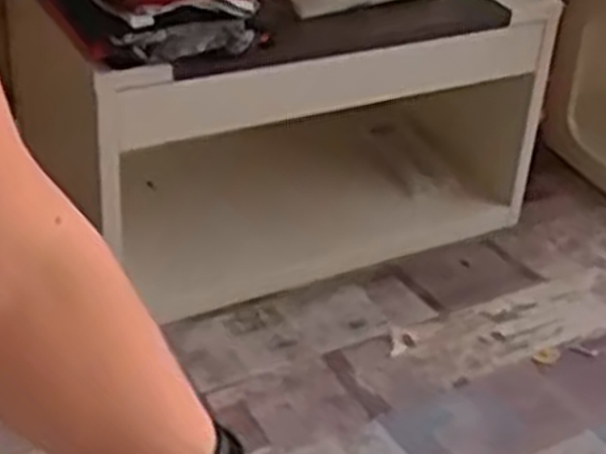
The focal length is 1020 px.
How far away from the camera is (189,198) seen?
6.909 ft

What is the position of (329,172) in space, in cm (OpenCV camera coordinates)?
(5.6, -11.3, 211.3)

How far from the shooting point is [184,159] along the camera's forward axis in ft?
6.964

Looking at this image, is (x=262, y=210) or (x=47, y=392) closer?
(x=47, y=392)

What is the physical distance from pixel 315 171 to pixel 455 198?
29.4cm

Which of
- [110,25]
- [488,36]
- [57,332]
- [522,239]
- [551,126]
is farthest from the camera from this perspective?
[551,126]

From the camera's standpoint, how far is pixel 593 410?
5.314 ft

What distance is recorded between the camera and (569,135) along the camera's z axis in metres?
2.194

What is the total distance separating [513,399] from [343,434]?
304mm

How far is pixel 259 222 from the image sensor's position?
6.814 feet

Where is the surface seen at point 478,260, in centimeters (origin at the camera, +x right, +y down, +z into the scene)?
(32.9, 6.3, 191.4)

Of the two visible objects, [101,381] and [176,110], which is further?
[176,110]

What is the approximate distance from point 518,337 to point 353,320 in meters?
0.281

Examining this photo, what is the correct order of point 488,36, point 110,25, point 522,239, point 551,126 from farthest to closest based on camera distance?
1. point 551,126
2. point 522,239
3. point 488,36
4. point 110,25

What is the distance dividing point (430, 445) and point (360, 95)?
55.1cm

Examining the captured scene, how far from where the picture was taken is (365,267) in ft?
6.468

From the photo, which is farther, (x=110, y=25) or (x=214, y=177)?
(x=214, y=177)

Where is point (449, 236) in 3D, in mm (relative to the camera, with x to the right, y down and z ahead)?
(289, 19, 2008)

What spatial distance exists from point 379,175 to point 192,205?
389 mm

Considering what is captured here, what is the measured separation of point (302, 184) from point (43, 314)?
1.671 meters

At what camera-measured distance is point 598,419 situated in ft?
5.219

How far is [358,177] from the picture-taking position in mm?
2094

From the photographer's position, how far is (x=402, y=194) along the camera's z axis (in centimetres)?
206.4
